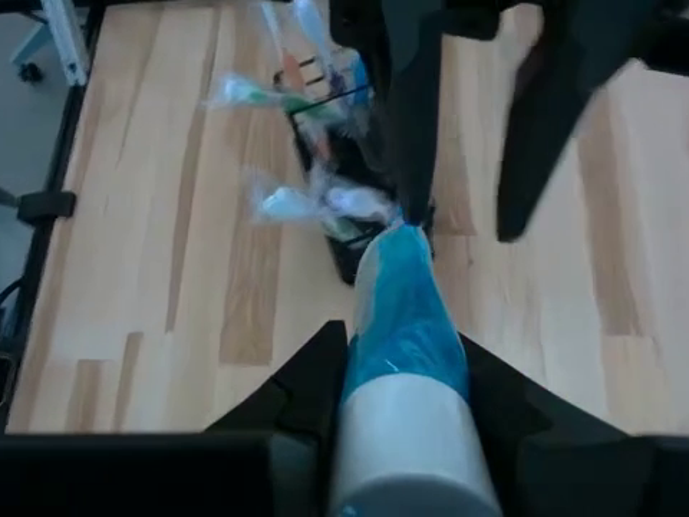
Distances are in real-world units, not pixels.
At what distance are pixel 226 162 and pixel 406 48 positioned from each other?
1.189 ft

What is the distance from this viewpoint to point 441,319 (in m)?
0.090

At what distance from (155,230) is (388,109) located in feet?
1.210

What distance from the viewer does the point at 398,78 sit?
11.6 centimetres

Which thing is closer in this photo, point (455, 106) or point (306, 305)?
point (306, 305)

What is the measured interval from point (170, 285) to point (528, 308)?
310mm

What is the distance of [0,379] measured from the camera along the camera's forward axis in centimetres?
39.1

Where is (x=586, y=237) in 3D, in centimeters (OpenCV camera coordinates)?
(20.2, -1.7, 38.8)

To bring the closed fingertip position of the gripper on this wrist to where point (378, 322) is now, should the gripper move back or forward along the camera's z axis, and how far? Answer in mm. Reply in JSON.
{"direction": "back", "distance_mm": 19}

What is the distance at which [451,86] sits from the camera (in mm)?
448

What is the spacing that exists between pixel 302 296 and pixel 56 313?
0.754ft

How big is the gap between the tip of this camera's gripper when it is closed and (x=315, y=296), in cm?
29.4

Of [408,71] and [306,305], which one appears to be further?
[306,305]

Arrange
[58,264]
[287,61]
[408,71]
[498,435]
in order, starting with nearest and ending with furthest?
[498,435], [408,71], [287,61], [58,264]

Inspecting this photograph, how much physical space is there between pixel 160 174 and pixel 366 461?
45.4 cm

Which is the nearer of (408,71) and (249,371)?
(408,71)

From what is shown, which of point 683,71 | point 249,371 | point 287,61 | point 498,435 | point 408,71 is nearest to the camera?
point 498,435

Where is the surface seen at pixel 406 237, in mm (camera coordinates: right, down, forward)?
(17, -6, 124)

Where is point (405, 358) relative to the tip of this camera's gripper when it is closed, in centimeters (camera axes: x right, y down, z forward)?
(0.0, -0.2, -3.2)

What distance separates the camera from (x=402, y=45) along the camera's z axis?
11.6 centimetres

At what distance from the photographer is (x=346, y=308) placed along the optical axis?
0.394 meters

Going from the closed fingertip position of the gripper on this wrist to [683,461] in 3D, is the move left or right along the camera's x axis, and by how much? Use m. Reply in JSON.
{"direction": "right", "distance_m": 0.016}

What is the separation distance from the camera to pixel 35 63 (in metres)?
1.548

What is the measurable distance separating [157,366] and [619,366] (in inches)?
14.71

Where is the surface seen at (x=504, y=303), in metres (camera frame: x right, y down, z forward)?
(0.130, 0.037, 0.379)

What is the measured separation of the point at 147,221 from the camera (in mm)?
442

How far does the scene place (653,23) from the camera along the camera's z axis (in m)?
0.126
